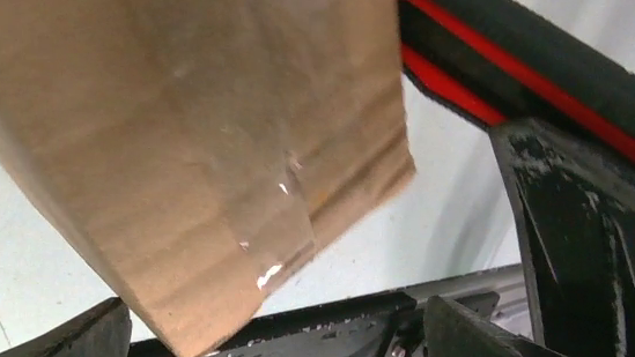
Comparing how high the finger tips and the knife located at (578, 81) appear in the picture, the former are lower.
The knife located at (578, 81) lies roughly 10 cm from the fingertips.
